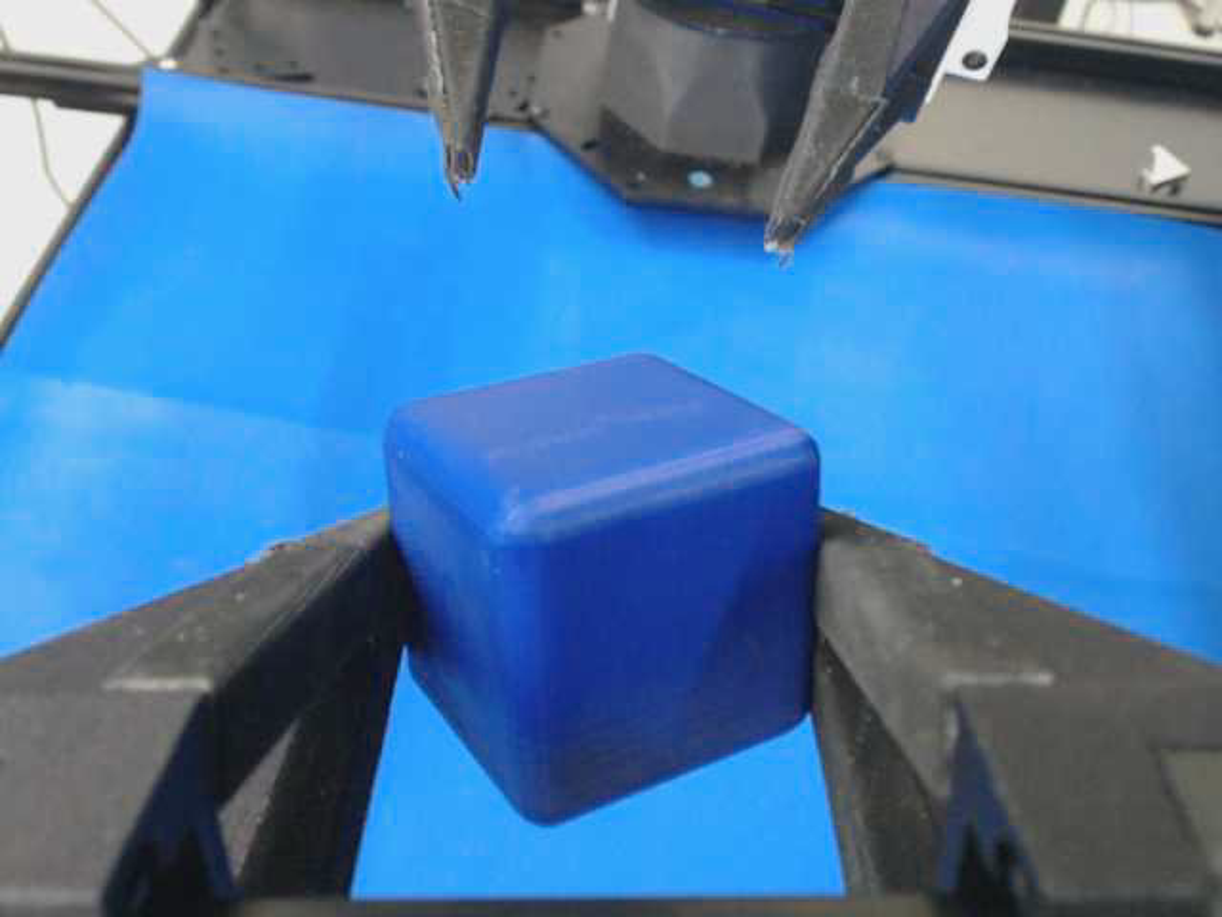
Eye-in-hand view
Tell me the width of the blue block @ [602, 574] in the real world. 45 mm
